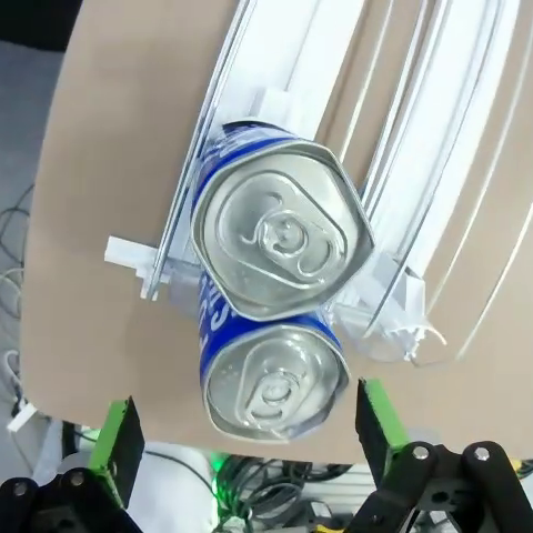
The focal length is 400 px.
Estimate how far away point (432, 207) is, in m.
0.25
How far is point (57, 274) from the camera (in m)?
0.26
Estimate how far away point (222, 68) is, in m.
0.21
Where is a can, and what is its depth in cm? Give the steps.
Position in the image: (281, 233)
Opposite edges: (202, 265), (341, 166)
Size in pixels = √((341 − 202)² + (265 − 166)²) = 171 px
True size ≈ 4.7 cm
Distance from the camera = focal length × true size ÷ size in pixels = 400 × 4.7 ÷ 171 = 11.0 cm
